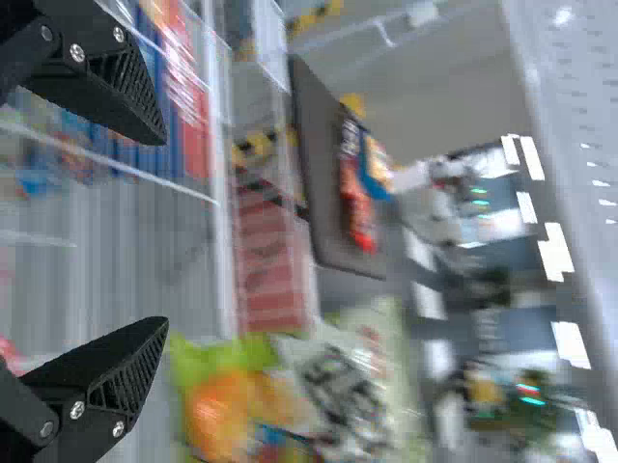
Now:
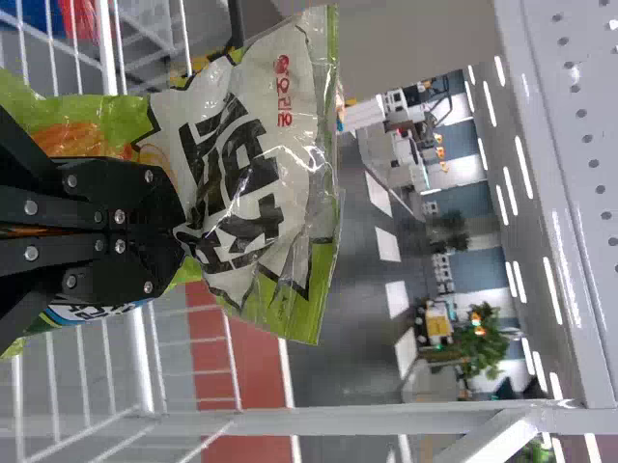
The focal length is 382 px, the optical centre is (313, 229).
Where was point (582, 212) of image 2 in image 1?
out of view
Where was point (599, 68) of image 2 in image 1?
out of view
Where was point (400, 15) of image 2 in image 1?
[445, 93]
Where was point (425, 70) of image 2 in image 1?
[469, 139]
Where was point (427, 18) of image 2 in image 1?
[471, 95]
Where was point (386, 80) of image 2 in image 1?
[430, 147]
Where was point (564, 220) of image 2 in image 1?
out of view
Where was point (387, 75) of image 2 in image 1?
[431, 143]
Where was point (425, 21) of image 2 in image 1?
[469, 97]
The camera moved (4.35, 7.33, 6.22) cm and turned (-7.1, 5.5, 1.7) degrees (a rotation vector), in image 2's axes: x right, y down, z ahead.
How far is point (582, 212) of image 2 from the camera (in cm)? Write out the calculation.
Same point in image 1: out of view, so can't triangulate
Depth ~ 22.6 cm
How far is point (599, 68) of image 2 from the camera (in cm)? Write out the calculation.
Same point in image 1: out of view, so can't triangulate
Depth ~ 22.8 cm
